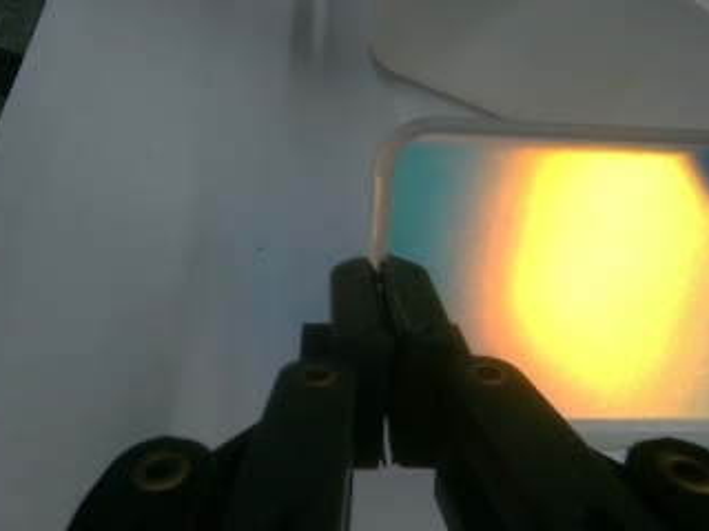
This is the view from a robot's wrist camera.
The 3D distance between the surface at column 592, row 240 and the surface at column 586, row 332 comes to 2.6 centimeters.
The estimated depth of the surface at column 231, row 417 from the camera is 15.2 centimeters.
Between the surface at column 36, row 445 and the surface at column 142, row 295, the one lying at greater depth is the surface at column 142, row 295.
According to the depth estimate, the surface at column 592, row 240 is 13.5 centimeters from the camera.
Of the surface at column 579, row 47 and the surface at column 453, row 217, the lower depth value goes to the surface at column 453, row 217.
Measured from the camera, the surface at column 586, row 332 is 13.7 centimeters away.
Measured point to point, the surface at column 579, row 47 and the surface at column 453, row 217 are 14.5 centimeters apart.
